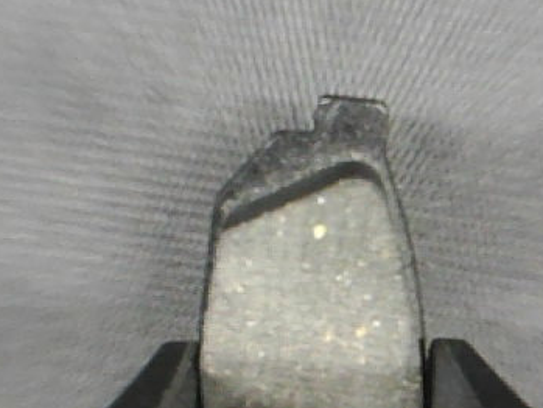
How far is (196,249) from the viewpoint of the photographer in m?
0.146

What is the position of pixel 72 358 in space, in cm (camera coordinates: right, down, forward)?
(-3.9, 3.1, 15.5)

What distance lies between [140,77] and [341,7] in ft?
0.123

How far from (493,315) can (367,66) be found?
2.07 inches

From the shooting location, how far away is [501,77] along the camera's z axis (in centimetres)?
13.4

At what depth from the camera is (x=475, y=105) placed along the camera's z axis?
13.5 cm

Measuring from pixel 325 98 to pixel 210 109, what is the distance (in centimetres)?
2.1

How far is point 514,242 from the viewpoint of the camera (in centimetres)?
14.0

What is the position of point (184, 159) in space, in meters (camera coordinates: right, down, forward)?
(-0.016, -0.008, 0.141)

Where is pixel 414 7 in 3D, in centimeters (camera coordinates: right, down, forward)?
(2.5, -3.5, 13.5)

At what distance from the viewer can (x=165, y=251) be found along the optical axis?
14.6 centimetres

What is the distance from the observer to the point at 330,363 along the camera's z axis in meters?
0.111

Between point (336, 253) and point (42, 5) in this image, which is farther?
point (42, 5)

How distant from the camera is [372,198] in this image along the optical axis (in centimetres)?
11.2

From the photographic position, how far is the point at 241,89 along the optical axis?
0.136m

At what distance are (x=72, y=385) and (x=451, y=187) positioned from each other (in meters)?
0.084

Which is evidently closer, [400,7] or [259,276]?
[259,276]

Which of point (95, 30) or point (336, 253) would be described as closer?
point (336, 253)

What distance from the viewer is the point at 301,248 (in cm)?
11.2

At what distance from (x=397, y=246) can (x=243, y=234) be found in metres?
0.023

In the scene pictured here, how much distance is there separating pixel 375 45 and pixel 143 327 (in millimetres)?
69
